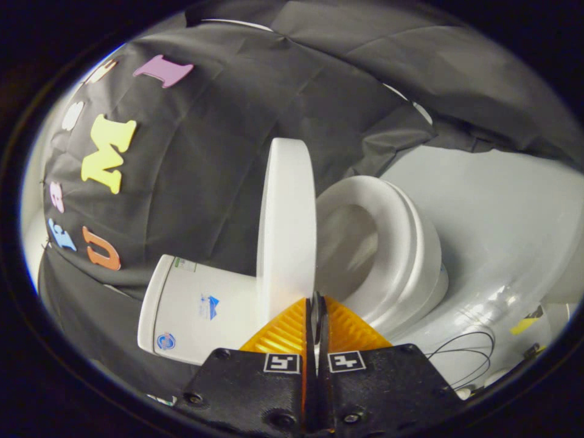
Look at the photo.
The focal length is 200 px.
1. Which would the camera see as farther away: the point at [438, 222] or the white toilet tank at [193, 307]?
the point at [438, 222]
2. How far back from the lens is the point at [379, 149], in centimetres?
~88.4 centimetres
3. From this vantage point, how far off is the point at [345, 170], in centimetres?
~99.0 centimetres
